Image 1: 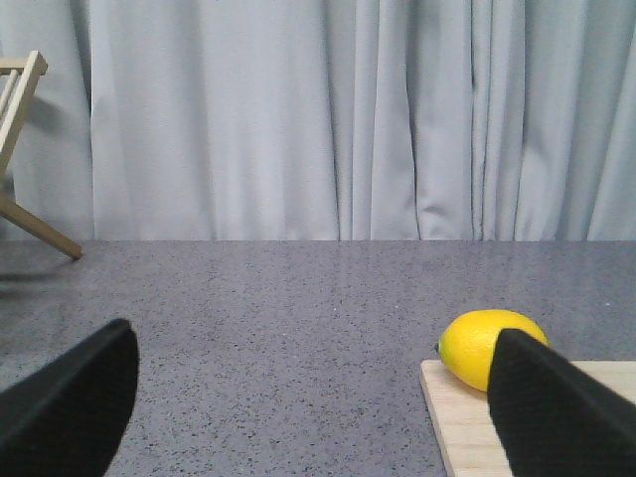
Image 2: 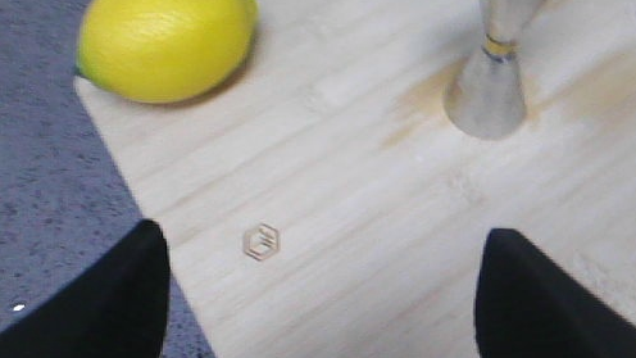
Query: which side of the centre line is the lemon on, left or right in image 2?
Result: left
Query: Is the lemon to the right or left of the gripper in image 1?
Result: right
